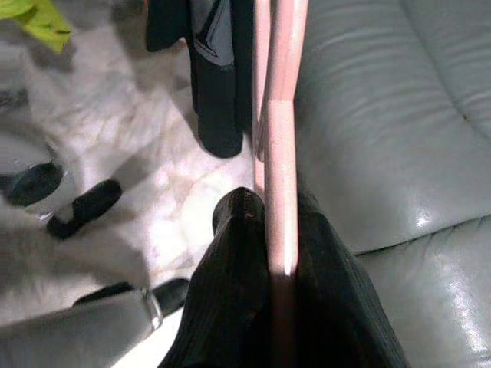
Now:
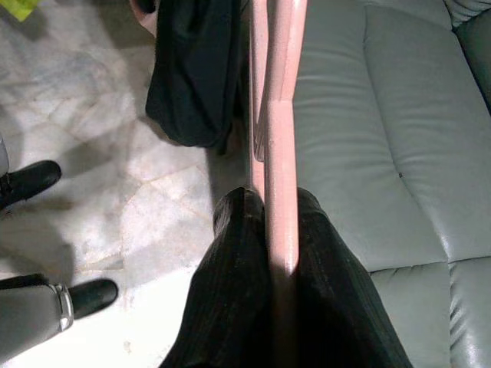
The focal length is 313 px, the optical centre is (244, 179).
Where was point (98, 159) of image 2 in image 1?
[148, 167]
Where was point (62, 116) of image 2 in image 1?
[108, 134]
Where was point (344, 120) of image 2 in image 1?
[390, 73]
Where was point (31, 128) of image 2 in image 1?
[85, 151]
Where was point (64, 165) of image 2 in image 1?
[120, 180]
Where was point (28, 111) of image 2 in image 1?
[79, 137]
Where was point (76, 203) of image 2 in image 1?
[138, 213]
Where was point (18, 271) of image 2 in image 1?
[103, 283]
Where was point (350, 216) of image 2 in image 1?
[417, 172]
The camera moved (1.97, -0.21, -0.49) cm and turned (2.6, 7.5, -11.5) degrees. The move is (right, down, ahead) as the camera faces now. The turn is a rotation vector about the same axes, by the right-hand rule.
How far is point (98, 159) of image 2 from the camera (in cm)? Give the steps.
In image 1: (148, 167)
Lens distortion: small
With the camera's turn undone = (148, 167) rotated by (-2.6, -7.5, 11.5) degrees = (105, 157)
Shift in x = 105 − 98 = 7 px, too small to triangulate
Estimated depth ≈ 74.3 cm
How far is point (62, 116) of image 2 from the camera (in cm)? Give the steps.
In image 1: (108, 134)
Lens distortion: small
With the camera's turn undone = (108, 134) rotated by (-2.6, -7.5, 11.5) degrees = (69, 114)
Shift in x = 69 − 62 = 7 px, too small to triangulate
Estimated depth ≈ 75.1 cm
